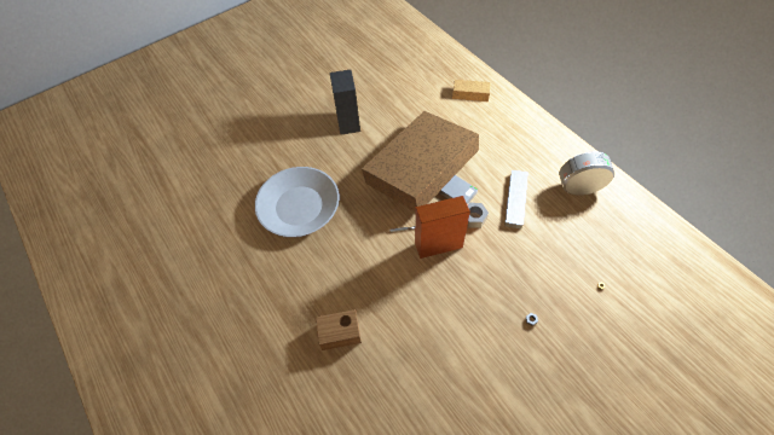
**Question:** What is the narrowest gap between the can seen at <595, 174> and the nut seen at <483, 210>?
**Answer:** roughly 0.137 m

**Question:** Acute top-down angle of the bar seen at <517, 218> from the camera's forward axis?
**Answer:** roughly 16 degrees

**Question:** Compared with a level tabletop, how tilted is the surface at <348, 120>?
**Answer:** roughly 90 degrees

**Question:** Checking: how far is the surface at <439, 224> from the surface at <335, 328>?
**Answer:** roughly 0.218 m

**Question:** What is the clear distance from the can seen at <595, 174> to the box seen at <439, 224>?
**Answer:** roughly 0.196 m

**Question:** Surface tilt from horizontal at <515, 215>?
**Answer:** roughly 0 degrees

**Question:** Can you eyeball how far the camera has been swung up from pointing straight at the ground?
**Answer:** roughly 32 degrees

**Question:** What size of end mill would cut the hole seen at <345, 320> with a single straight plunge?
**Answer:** roughly 0.018 m

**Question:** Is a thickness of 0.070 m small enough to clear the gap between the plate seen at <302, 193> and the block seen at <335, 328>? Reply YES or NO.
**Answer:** YES

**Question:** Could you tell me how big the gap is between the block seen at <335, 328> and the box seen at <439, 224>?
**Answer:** roughly 0.141 m

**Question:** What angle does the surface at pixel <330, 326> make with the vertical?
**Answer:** roughly 90 degrees

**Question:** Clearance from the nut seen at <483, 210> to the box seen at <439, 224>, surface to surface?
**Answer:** roughly 0.022 m

